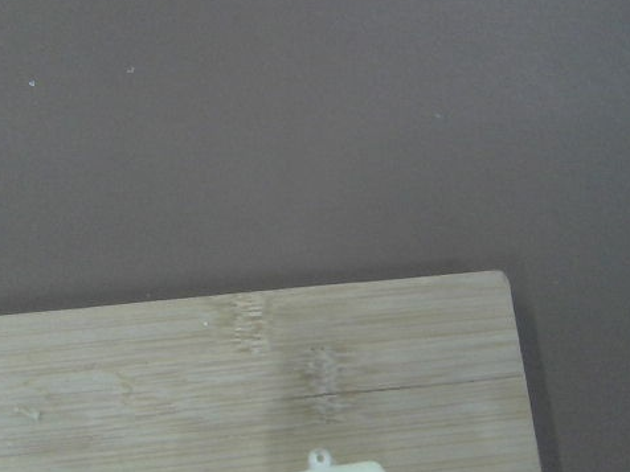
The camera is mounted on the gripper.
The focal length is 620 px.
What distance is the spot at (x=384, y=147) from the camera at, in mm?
about 227 mm
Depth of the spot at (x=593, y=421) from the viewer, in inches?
about 8.3 in
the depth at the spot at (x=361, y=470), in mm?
about 162 mm
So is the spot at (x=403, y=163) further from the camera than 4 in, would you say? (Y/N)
Y
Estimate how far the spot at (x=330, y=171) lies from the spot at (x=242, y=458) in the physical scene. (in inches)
about 4.0 in
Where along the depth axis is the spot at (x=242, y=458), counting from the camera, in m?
about 0.184 m
